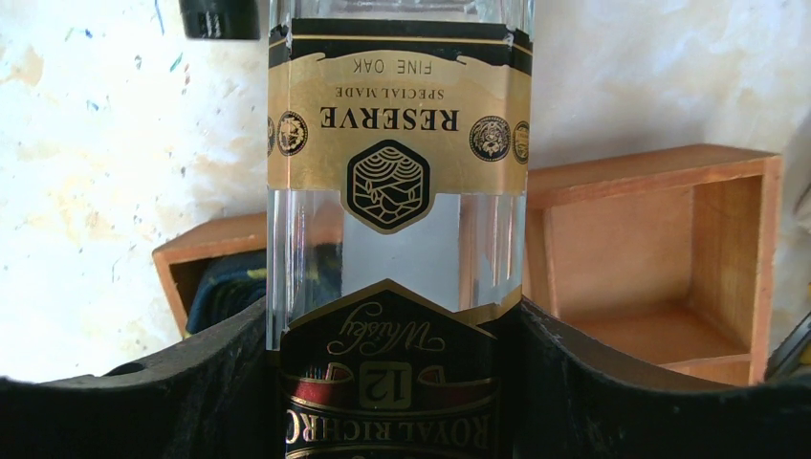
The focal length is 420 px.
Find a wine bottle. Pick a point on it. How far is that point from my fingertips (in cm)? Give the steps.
Where the fingertips would meet: pixel (394, 289), depth ≈ 14.9 cm
Wine bottle: pixel (401, 80), depth ≈ 8.7 cm
Ahead = object depth − fingertip depth = 8.7 − 14.9 = -6.2 cm
Right of the fingertips ≈ 0.3 cm
Down from the fingertips ≈ -5.3 cm
Total distance = √(ahead² + right² + down²) = √((-6.2)² + 0.3² + (-5.3)²) = 8.2 cm
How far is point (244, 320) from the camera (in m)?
0.102
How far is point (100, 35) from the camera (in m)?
0.201
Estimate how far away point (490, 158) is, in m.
0.090
